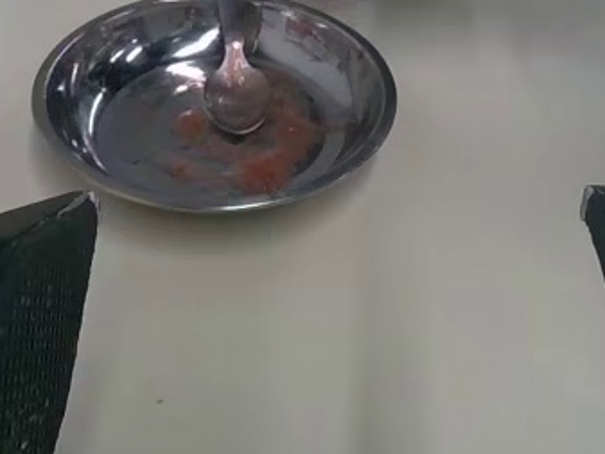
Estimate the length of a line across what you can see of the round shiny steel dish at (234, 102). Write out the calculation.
Real span ≈ 13.6 cm
Endpoints: (33, 102), (395, 102)
Span in pixels = 395 − 33 = 362 px
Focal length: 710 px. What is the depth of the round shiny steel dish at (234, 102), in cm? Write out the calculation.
Depth = focal length × real span / span in pixels = 710 × 13.6 / 362 = 26.7 cm
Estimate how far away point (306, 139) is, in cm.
28.2
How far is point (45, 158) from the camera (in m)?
0.272
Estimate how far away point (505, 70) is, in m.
0.334
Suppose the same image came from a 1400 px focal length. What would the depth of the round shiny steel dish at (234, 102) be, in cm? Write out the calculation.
Depth = focal length × real span / span in pixels = 1400 × 13.6 / 362 = 52.6 cm
